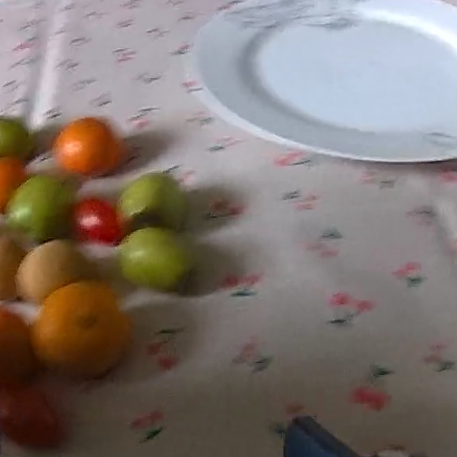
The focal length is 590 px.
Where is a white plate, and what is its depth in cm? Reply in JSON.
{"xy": [360, 72], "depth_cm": 30.4}
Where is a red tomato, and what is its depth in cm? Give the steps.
Pixel: (23, 414)
Endpoints: (23, 387), (23, 446)
Size in pixels = 446 - 387 = 59 px
Real size ~ 2.1 cm
Depth = focal length * real size / size in pixels = 590 * 2.1 / 59 = 21.0 cm
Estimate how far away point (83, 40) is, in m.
0.389
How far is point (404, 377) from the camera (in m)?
0.188
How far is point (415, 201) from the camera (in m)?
0.239
